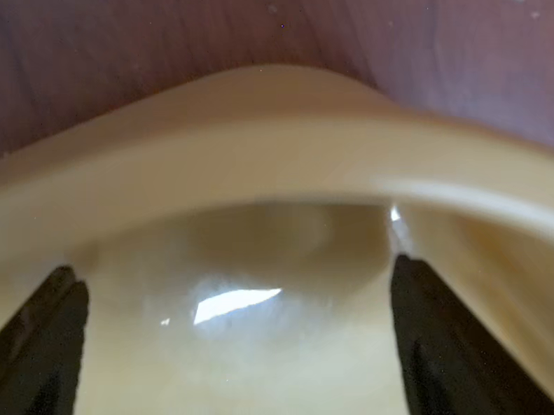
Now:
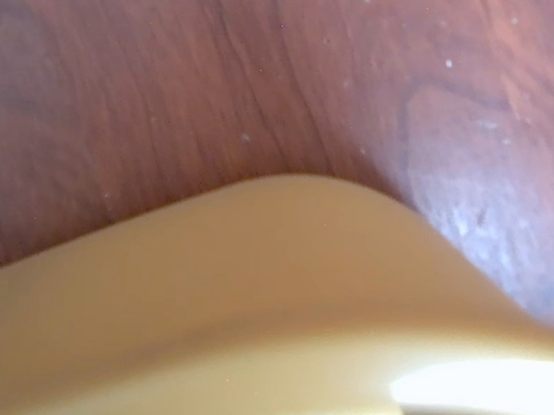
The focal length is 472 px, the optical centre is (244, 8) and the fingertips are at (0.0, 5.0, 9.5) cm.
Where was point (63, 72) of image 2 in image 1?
out of view
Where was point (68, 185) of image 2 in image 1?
[98, 56]
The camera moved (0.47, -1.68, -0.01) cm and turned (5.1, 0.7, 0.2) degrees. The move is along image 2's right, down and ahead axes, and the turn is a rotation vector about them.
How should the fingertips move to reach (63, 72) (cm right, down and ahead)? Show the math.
In image 1: out of view, so can't triangulate
Estimated depth ~ 10.0 cm
Right of the camera = (x - centre x) * depth / focal length = (63 - 244) * 10.0 / 472 = -3.8 cm
Down from the camera = (y - centre y) * depth / focal length = (72 - 8) * 10.0 / 472 = 1.4 cm
Offset = (right, down, depth) - fingertips = (-3.8, 1.4, 10.0) - (0.0, 5.0, 9.5) = (-3.8, -3.6, 0.5) cm
Between the fingers? no
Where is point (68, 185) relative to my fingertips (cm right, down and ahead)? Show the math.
In image 1: (98, 56)
Lens distortion: small, but non-square pixels can throw off triangulation
Estimated depth ~ 10.1 cm
Right of the camera ~ -3.8 cm
Down from the camera ~ 3.5 cm
Offset = (right, down, depth) - fingertips = (-3.8, 3.5, 10.1) - (0.0, 5.0, 9.5) = (-3.8, -1.5, 0.6) cm
Between the fingers? maybe
